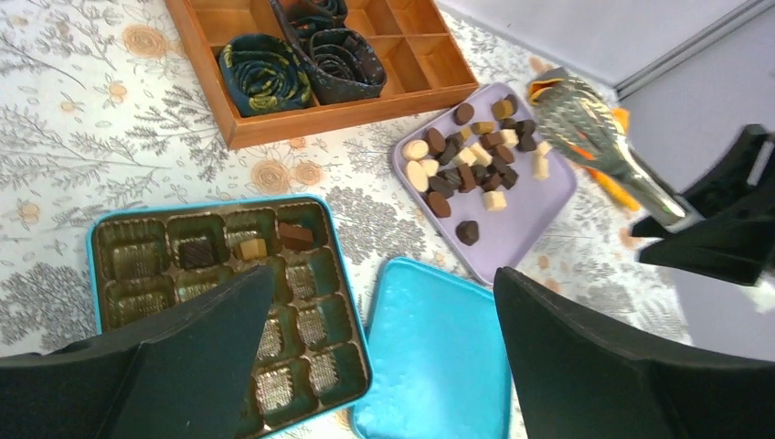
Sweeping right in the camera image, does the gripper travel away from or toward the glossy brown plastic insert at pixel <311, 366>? away from
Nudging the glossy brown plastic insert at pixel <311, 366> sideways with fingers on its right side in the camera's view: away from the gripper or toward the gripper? away from the gripper
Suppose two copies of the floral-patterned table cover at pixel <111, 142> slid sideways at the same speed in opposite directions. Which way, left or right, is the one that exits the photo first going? left
